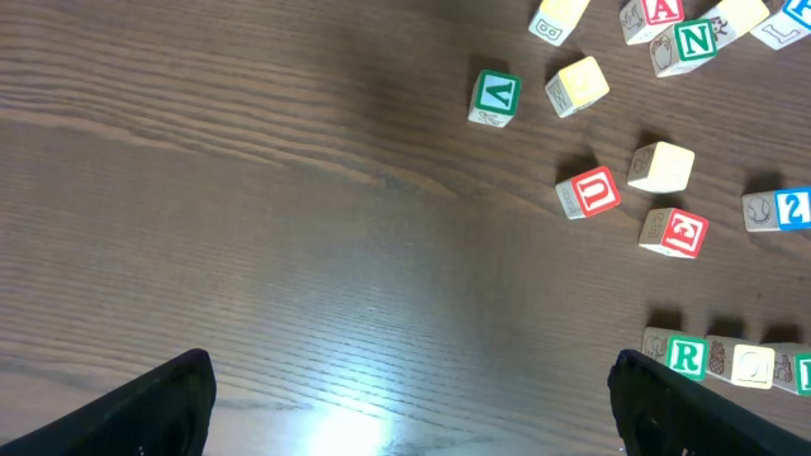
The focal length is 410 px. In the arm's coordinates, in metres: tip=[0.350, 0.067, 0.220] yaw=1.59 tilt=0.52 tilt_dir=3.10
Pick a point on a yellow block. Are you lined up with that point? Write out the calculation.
Yellow block: at (581, 75)
Where the gripper would land: (396, 290)
Offset right in the image ≈ 0.133 m
Offset up in the image ≈ 0.160 m
Image right, in the arm's axes = (cos(yaw), sin(yaw)) = (cos(1.59), sin(1.59)) = (-0.019, 1.000)
Image up, in the arm's axes = (-sin(yaw), cos(yaw)) = (-1.000, -0.019)
Move = offset right × image right + offset up × image up = 0.133 × (-0.019, 1.000) + 0.160 × (-1.000, -0.019) = (-0.163, 0.130) m
Target = tip + move = (0.350, 0.067) + (-0.163, 0.130) = (0.187, 0.197) m
Length of the move = √((-0.163)² + 0.130²) = 0.208 m
Lined up (within 0.02 m)? 0.208 ≥ 0.02, so no
